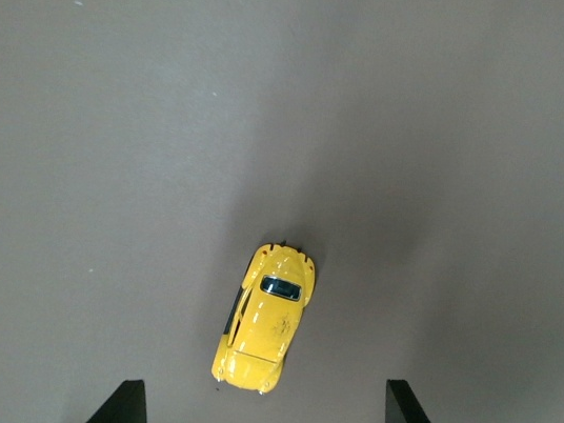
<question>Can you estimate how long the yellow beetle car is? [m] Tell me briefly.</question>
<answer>Around 0.097 m, longest side.</answer>
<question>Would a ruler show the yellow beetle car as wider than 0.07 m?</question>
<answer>No</answer>
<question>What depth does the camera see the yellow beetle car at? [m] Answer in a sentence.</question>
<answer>I'd say 0.254 m.</answer>
